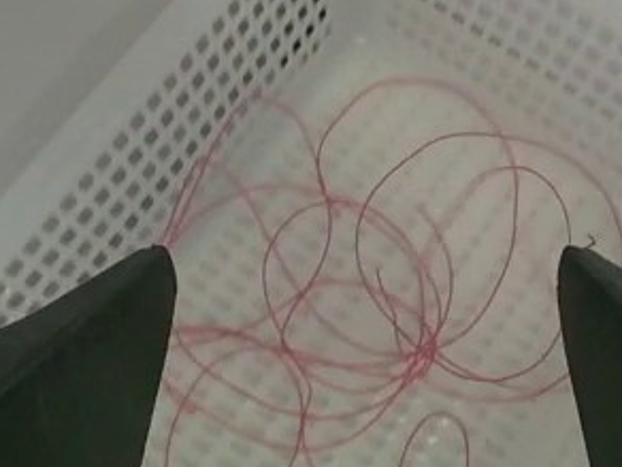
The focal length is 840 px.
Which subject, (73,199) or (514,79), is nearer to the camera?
(73,199)

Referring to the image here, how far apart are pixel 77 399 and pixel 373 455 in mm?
300

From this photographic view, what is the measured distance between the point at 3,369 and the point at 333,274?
0.322 metres

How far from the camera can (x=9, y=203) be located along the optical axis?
0.329m

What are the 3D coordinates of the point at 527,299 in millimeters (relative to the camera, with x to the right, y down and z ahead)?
(103, 32, 407)

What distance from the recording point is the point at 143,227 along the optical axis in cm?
38.8

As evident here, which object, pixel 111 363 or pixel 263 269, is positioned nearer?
pixel 111 363

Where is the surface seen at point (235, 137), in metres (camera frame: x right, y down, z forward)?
(-0.040, -0.047, 0.414)

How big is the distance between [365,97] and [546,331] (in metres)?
0.150

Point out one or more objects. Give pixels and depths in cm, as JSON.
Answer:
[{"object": "white perforated basket", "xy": [537, 30], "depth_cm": 37.7}]

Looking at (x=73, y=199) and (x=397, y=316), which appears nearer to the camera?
(x=73, y=199)

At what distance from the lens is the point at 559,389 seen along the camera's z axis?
0.393 m

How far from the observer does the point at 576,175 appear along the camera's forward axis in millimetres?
423

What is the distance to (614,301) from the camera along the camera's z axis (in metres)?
0.116

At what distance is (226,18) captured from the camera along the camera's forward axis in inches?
14.07

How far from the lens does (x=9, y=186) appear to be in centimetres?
33.1

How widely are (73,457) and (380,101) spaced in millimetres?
349

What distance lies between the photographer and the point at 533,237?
0.415 metres
